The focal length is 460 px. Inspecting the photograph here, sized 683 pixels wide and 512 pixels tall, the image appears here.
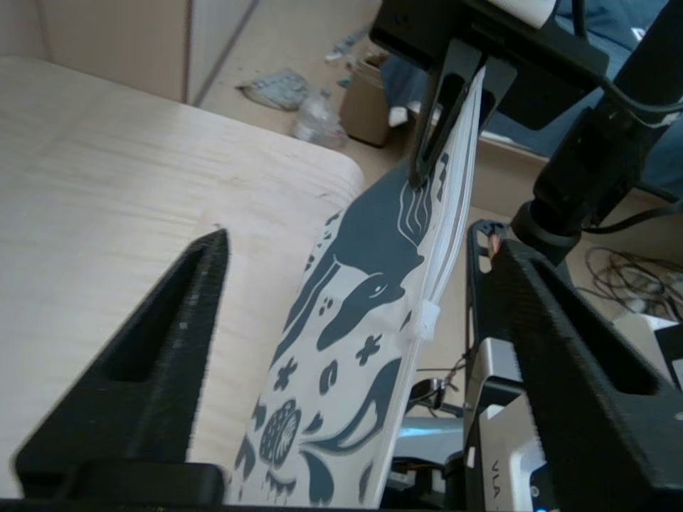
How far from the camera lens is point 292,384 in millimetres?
194

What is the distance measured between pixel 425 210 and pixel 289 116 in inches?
61.04

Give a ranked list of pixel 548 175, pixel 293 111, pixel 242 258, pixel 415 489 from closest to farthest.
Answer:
pixel 242 258 < pixel 548 175 < pixel 415 489 < pixel 293 111

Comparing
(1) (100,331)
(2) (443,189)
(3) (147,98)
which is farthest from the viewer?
(3) (147,98)

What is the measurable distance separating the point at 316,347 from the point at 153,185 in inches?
9.23

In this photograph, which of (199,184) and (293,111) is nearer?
(199,184)

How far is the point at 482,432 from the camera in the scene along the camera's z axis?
483 mm

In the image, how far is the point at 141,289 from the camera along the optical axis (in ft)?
0.98

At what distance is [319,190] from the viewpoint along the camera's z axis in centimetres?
41.2

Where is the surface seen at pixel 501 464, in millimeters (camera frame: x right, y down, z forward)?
(151, 196, 436)

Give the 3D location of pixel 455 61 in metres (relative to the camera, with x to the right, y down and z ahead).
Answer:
(0.053, -0.090, 0.217)

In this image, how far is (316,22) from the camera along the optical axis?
7.043ft

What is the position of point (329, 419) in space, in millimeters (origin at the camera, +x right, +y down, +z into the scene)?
(-4, 57, 159)

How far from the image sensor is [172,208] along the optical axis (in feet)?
1.15

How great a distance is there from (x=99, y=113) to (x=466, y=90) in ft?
1.06

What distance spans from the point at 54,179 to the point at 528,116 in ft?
1.07

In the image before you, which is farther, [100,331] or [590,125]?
[590,125]

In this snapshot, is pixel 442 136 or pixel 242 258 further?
pixel 242 258

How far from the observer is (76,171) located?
1.134 feet

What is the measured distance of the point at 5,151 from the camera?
0.34 m

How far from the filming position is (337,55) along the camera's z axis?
6.574 feet

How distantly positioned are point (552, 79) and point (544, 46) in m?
0.02

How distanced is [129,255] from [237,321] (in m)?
0.09
